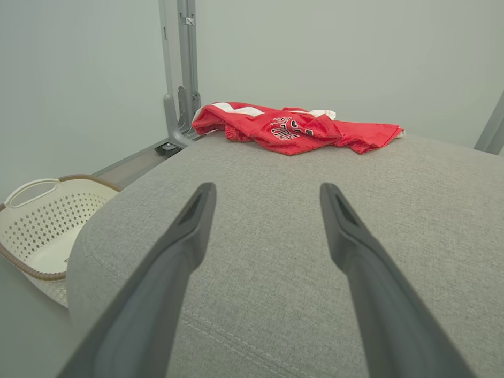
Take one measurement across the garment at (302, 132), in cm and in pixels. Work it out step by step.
Actual size: about 34.1 cm
Opposite edges: (192, 122), (391, 140)
Size in the image = sqrt((391 - 192)^2 + (140 - 122)^2) = 200 px
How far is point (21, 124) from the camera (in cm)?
58.7
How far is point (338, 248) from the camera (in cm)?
8.3
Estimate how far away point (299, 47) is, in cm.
80.9
